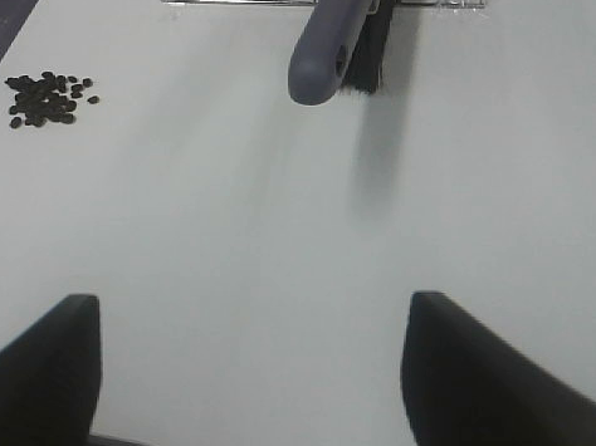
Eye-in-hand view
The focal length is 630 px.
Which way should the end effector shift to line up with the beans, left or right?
left
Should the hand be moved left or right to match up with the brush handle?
right
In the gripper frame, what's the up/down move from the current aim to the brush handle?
36 millimetres up
